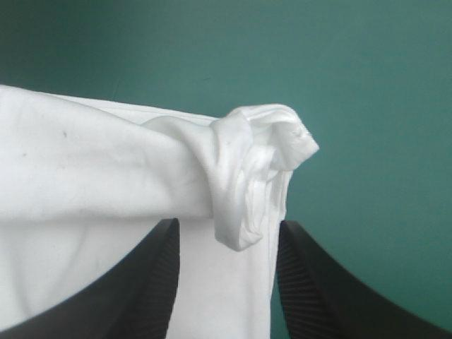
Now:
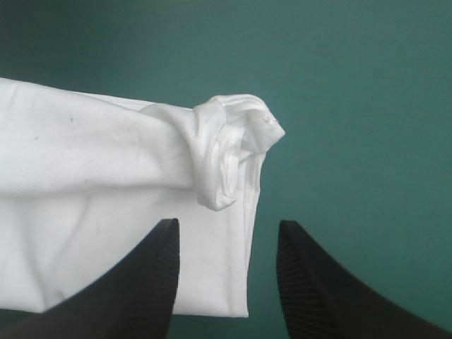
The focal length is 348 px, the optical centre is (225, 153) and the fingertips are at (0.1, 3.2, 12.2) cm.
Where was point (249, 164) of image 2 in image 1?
[275, 182]
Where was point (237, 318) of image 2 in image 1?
out of view
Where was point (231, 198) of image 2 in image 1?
[256, 234]
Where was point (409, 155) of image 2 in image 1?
out of view
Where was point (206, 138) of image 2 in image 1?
[229, 166]
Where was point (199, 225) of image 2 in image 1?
[215, 257]
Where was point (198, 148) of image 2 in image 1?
[218, 180]
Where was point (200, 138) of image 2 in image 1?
[221, 166]
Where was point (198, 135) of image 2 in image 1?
[219, 164]
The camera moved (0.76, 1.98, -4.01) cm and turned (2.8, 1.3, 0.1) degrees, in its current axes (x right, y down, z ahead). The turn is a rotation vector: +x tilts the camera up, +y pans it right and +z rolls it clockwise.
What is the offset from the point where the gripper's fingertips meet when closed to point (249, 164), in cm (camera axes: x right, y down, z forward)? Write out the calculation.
Match in image 1: (275, 182)
Lens distortion: small
Without the rotation = (275, 182) rotated by (-2.8, -1.3, -0.1) degrees = (267, 199)
Parallax in y = 199 - 164 = 35 px
Pixels from centre = 199 - 153 = 46 px
Depth = (focal length * move down - pixels from centre * move ahead) / parallax = (348 * 1.98 - 46 * (-4.01)) / 35 = (689.04 - (-184.46)) / 35 = 873.5 / 35 = 25.0 cm
Right of the camera = (x - centre x) * depth / focal length = (249 - 225) * 25.0 / 348 = 1.7 cm
Down from the camera = (y - centre y) * depth / focal length = (164 - 153) * 25.0 / 348 = 0.8 cm
From the fingertips = (right, down, depth) - fingertips = (1.7, 0.8, 25.0) - (0.1, 3.2, 12.2) = (1.6, -2.4, 12.8) cm
Between the fingers? no
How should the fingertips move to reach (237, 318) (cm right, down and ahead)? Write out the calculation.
Match in image 1: out of view, so can't triangulate
Depth by eye ~ 24.6 cm
Right of the camera = (x - centre x) * depth / focal length = (237 - 225) * 24.6 / 348 = 0.8 cm
Down from the camera = (y - centre y) * depth / focal length = (318 - 153) * 24.6 / 348 = 11.7 cm
From the fingertips = (right, down, depth) - fingertips = (0.8, 11.7, 24.6) - (0.1, 3.2, 12.2) = (0.7, 8.5, 12.4) cm
Between the fingers? no
